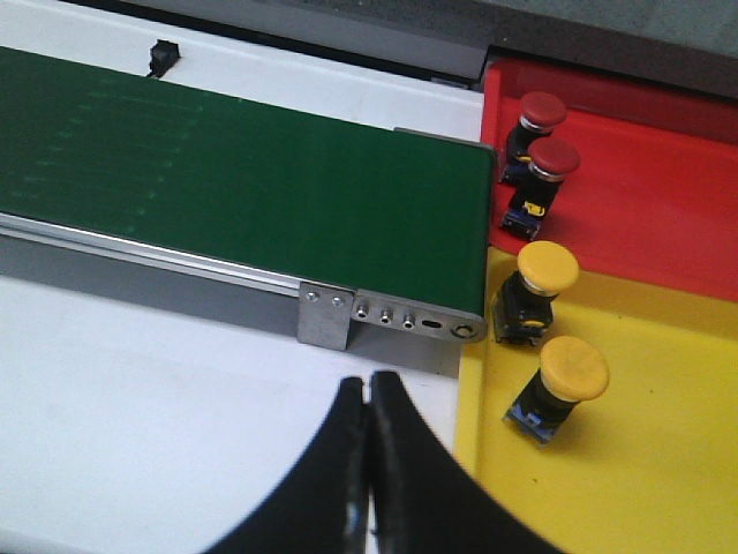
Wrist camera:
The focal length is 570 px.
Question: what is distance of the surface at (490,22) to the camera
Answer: roughly 0.516 meters

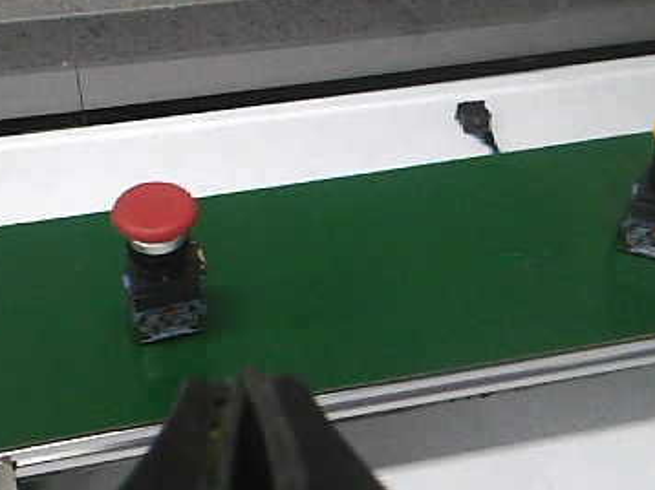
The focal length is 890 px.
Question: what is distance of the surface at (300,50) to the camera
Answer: roughly 0.677 meters

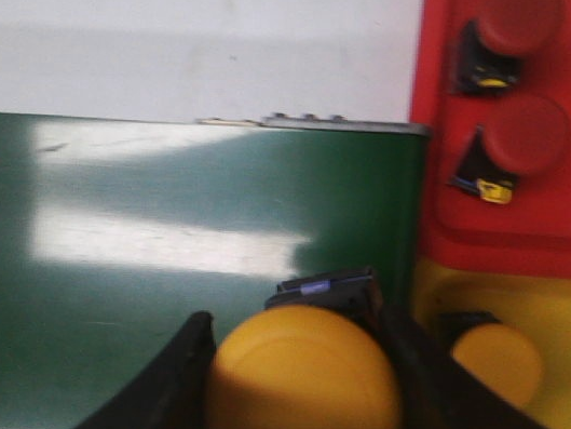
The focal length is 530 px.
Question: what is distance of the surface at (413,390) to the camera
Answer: roughly 0.087 meters

